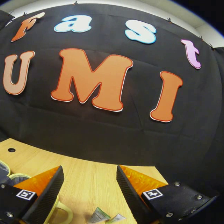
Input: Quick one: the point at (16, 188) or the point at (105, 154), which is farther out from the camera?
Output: the point at (105, 154)
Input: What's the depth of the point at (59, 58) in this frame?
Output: 50.1cm
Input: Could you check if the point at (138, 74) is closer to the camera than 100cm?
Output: yes
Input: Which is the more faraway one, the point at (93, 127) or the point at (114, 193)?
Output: the point at (93, 127)
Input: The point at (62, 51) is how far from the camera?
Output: 49.2cm
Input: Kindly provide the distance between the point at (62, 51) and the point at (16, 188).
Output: 66.1cm
